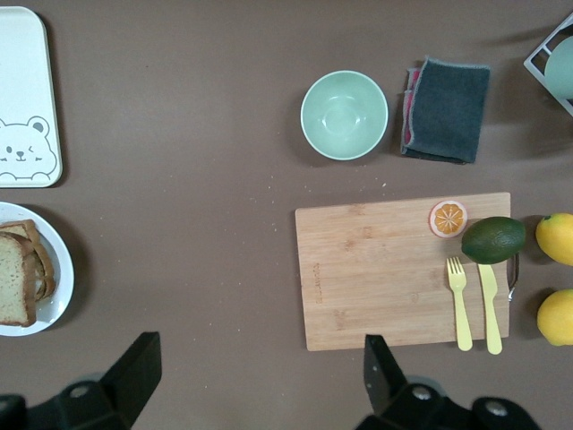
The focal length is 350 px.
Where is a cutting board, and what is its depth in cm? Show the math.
Position in the image: (372, 257)
Edge pixels: (402, 200), (414, 343)
Size in pixels = √((414 − 402)² + (343 − 200)²) = 144 px
Actual size ≈ 23.7 cm
Distance = focal length × actual size ÷ size in pixels = 350 × 23.7 ÷ 144 = 57.6 cm
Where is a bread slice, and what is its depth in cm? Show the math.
Position in the image: (16, 250)
Edge pixels: (17, 235), (17, 325)
Size in pixels = 325 − 235 = 90 px
Actual size ≈ 13.8 cm
Distance = focal length × actual size ÷ size in pixels = 350 × 13.8 ÷ 90 = 53.7 cm
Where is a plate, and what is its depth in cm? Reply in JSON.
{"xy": [50, 308], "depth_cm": 57.5}
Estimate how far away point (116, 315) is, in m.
0.595
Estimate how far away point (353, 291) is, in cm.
55.4
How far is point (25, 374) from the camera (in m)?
0.619
